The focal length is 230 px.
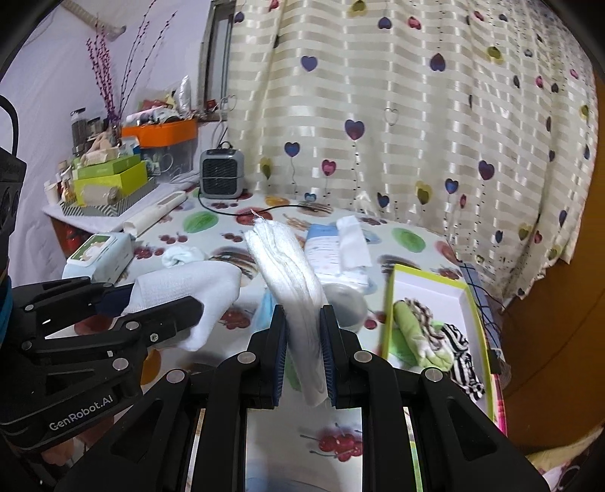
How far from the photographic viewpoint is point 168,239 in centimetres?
41.8

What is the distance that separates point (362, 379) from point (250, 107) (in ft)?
2.29

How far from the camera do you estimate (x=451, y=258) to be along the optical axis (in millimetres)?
464

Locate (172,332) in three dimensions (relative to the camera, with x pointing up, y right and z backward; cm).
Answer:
(-4.1, -6.8, -10.5)

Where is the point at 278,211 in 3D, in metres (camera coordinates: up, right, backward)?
(0.102, -0.055, -0.557)

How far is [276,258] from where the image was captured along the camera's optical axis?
113 mm

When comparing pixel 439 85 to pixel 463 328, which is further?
pixel 439 85

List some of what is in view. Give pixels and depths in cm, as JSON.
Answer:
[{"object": "green sock", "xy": [416, 333], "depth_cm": 21.3}, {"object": "striped sock", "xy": [461, 352], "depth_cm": 22.8}, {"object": "green-rimmed box", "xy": [480, 326], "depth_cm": 25.9}, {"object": "folded white cloth", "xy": [287, 273], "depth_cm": 11.1}]

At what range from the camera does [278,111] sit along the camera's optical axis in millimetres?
590

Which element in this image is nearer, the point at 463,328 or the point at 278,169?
the point at 463,328

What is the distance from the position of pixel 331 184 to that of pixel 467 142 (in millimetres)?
456

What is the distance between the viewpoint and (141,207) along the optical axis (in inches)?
21.21

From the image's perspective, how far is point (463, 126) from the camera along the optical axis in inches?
18.31

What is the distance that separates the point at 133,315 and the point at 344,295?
0.22 meters

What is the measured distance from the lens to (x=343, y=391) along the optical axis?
0.07 m

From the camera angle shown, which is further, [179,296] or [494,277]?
[494,277]

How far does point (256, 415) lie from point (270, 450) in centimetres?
4.1

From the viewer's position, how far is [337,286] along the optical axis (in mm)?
274
